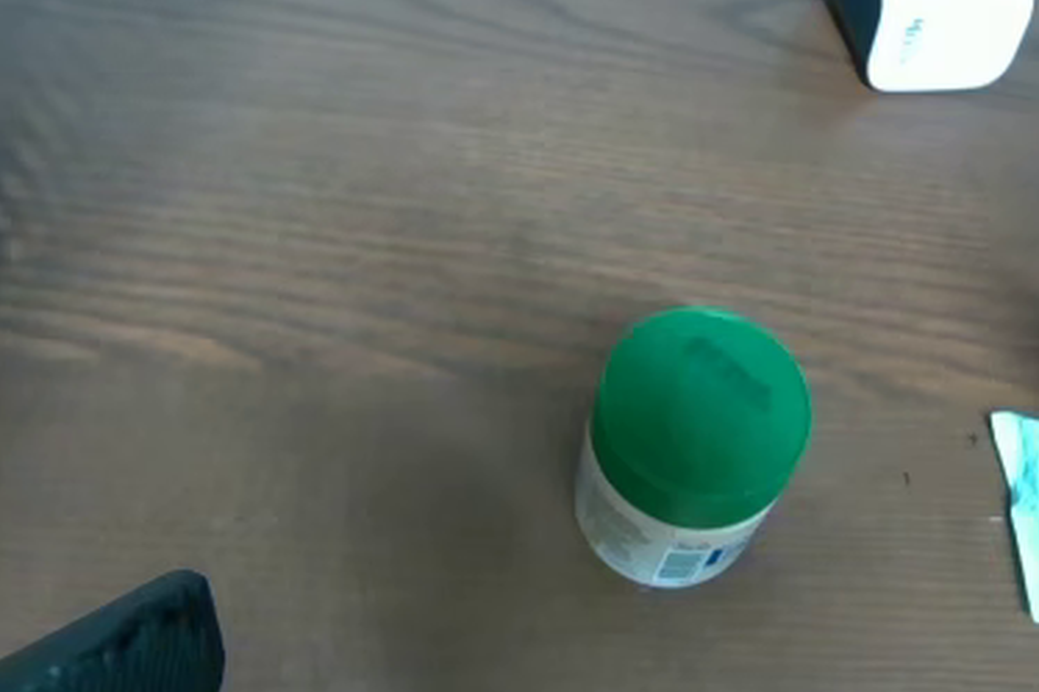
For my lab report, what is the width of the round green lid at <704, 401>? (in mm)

~62 mm.

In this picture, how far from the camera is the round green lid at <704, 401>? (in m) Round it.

~0.27 m.

